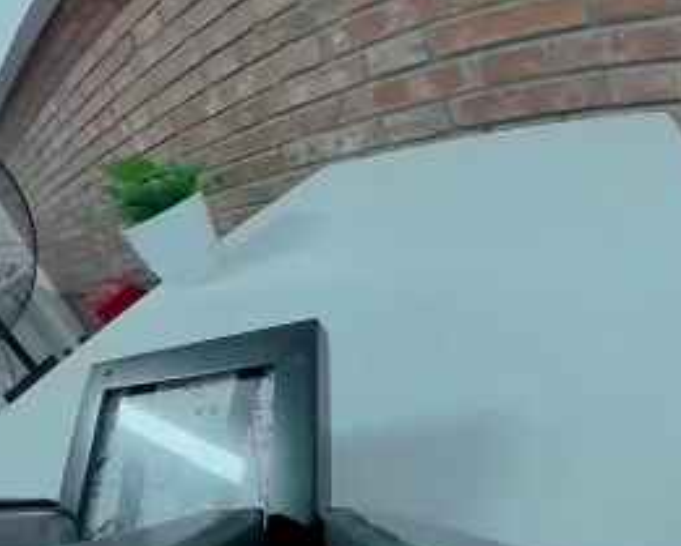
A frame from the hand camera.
**I need to know which is nearer the camera, the spot at pixel 11,434 or the spot at pixel 6,116.**
The spot at pixel 11,434.

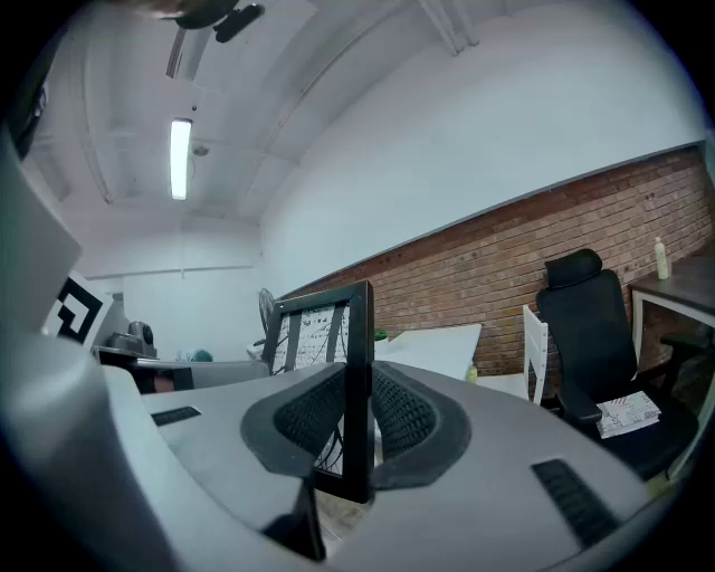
**I need to know which is nearer the camera, the spot at pixel 362,228 or the spot at pixel 467,143.**
The spot at pixel 467,143.

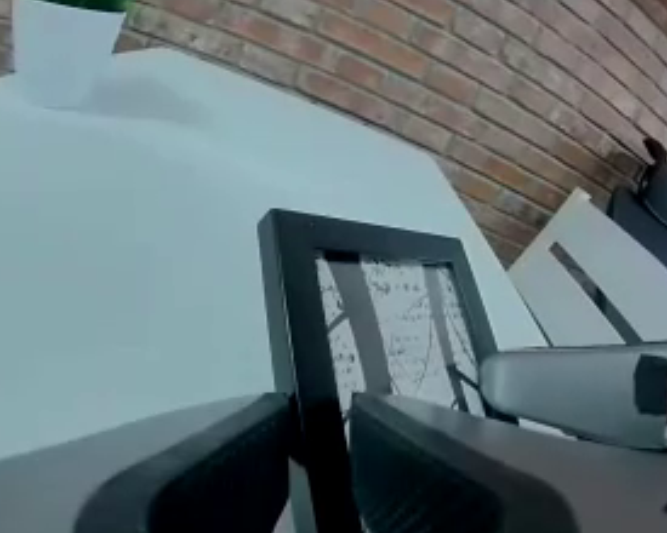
**I need to know which is nearer the camera, the spot at pixel 340,76 or the spot at pixel 605,265.**
The spot at pixel 605,265.

